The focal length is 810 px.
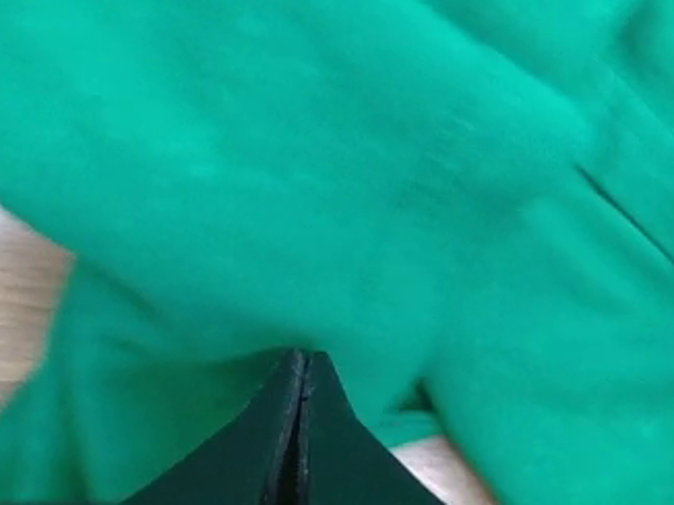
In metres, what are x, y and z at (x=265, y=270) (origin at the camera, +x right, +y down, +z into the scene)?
(-0.013, 0.003, 0.153)

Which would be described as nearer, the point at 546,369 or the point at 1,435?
the point at 1,435

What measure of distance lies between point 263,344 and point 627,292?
0.087 metres

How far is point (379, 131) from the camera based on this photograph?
15.6 cm

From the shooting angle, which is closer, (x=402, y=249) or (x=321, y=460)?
(x=321, y=460)

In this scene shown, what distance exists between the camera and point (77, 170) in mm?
148

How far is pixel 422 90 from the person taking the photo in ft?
0.504

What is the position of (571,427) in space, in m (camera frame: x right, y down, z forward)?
(0.053, 0.040, 0.182)

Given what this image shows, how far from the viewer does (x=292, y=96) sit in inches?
6.06

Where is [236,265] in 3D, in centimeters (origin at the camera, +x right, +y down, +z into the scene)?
(-1.9, 0.3, 15.2)

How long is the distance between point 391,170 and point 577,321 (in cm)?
5.9

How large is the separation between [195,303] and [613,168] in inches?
3.94

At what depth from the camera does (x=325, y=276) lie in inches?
6.18

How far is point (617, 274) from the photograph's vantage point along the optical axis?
18.6 centimetres

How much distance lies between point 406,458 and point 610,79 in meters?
0.098

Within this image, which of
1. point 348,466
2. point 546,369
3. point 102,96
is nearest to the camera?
point 348,466

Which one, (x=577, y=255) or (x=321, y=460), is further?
(x=577, y=255)

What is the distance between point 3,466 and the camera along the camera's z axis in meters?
0.156

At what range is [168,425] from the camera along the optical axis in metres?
0.157

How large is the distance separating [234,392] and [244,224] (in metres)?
0.033

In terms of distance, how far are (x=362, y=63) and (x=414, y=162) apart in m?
0.021

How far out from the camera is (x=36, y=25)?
0.148 m

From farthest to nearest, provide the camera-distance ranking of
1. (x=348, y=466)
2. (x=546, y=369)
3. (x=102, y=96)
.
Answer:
(x=546, y=369)
(x=102, y=96)
(x=348, y=466)
